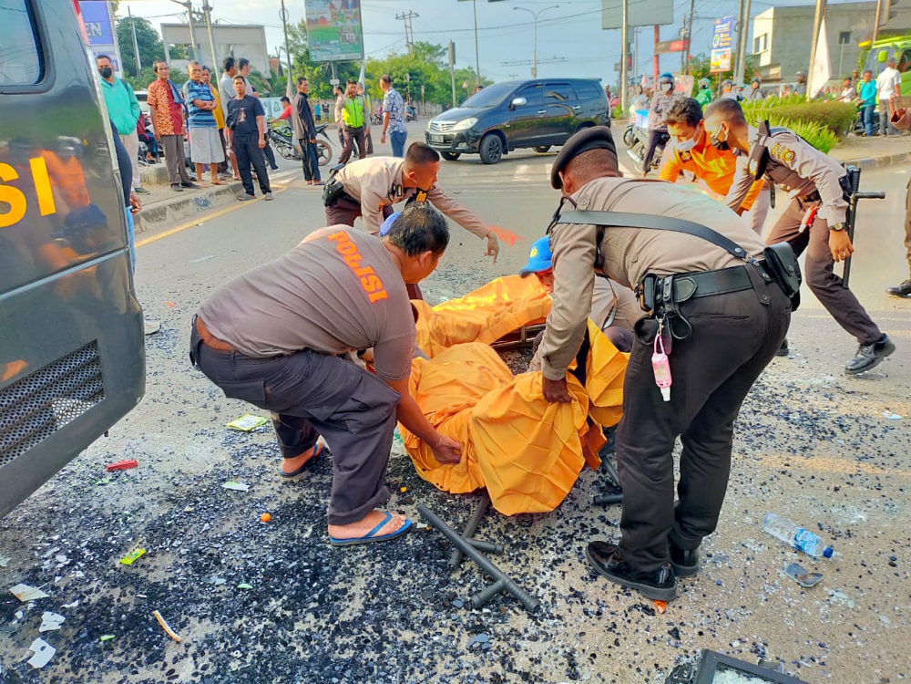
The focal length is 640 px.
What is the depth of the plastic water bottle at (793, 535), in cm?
238.7
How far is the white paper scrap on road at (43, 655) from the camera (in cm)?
198.1
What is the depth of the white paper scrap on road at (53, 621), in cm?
210.2
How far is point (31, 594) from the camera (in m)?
2.217
